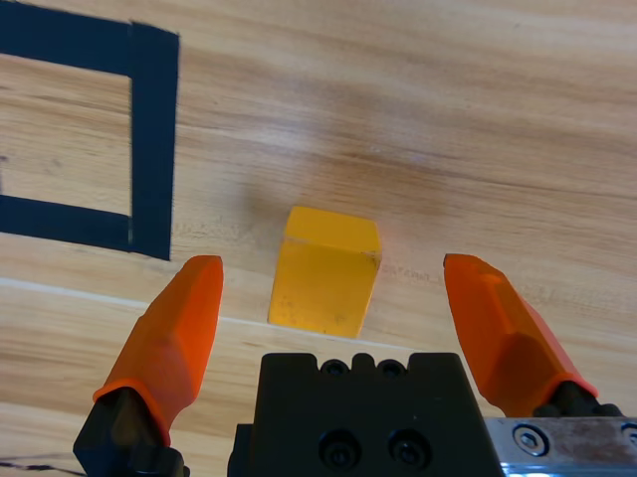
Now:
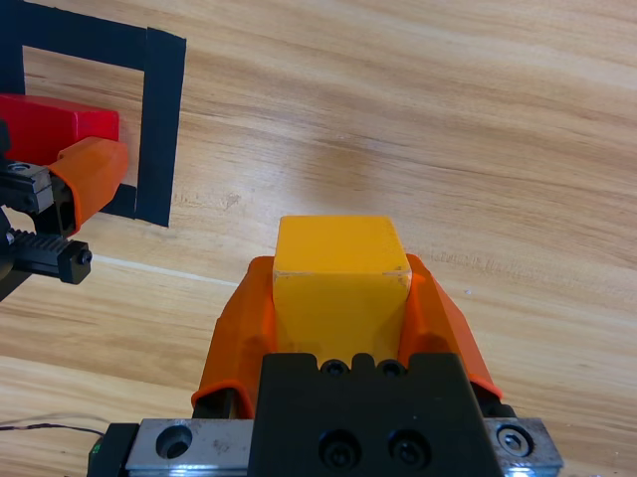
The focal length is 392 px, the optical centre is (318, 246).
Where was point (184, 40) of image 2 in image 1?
[177, 36]
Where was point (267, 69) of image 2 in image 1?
[282, 68]
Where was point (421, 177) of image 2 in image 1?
[475, 195]
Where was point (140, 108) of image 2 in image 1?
[129, 123]
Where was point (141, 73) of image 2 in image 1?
[127, 79]
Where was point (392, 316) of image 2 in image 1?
hidden
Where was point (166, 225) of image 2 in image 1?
[167, 258]
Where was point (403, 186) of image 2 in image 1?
[452, 207]
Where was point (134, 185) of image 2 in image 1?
[128, 214]
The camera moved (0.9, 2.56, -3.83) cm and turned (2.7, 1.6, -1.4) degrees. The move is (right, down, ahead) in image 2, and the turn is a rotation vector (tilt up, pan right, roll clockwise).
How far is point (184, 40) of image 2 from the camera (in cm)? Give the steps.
In image 1: (177, 36)
Lens distortion: small
Corrected for the turn = (177, 36) rotated by (-2.7, -1.6, 1.4) degrees = (173, 54)
Disparity in y = 54 - 40 = 14 px
Pixels from centre = 54 - 246 = -192 px
Depth = (focal length * move down - pixels from centre * move ahead) / disparity = (392 * 2.56 - (-192) * (-3.83)) / 14 = (1003.52 - 735.36) / 14 = 268.16 / 14 = 19.2 cm
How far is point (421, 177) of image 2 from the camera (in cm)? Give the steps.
In image 1: (475, 195)
Lens distortion: small
Corrected for the turn = (475, 195) rotated by (-2.7, -1.6, 1.4) degrees = (463, 218)
Disparity in x = 463 - 421 = 42 px
Pixels from centre = 463 - 318 = 145 px
Depth = (focal length * move right - pixels from centre * move ahead) / disparity = (392 * 0.9 - 145 * (-3.83)) / 42 = (352.8 - (-555.35)) / 42 = 908.15 / 42 = 21.6 cm
